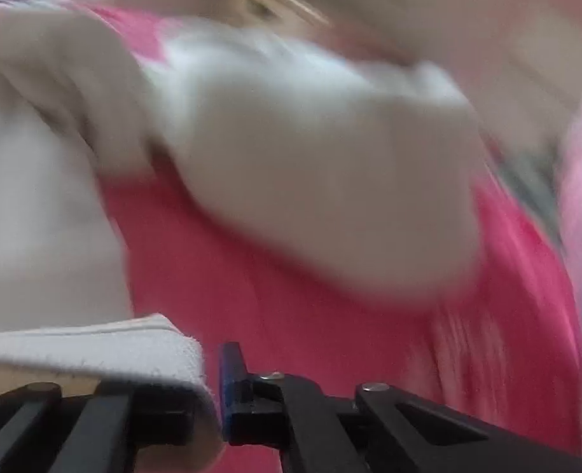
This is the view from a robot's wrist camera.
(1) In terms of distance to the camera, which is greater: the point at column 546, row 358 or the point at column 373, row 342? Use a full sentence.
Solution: Between the point at column 546, row 358 and the point at column 373, row 342, the greater distance from the camera belongs to the point at column 546, row 358.
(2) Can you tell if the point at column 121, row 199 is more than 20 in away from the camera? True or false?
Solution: False.
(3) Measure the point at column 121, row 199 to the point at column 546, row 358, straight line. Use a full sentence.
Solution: The point at column 121, row 199 and the point at column 546, row 358 are 17.8 in apart.
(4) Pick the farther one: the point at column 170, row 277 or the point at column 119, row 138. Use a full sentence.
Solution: Comparing the point at column 170, row 277 with the point at column 119, row 138, the object at greater depth is the point at column 119, row 138.
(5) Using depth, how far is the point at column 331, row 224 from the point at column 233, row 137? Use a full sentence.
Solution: The direct distance between the point at column 331, row 224 and the point at column 233, row 137 works out to 3.8 in.
